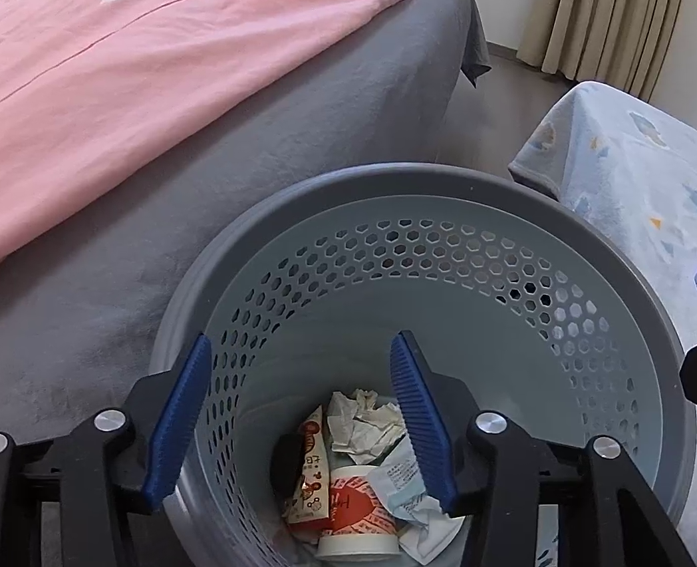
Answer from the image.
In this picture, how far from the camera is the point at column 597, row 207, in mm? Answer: 321 mm.
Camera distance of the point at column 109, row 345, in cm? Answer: 15.3 cm.
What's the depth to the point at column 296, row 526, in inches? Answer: 12.1 in.
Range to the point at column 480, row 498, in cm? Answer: 6.7 cm.
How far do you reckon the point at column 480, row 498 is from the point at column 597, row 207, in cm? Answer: 34.2 cm.
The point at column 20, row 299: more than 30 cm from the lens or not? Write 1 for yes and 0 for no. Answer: 0
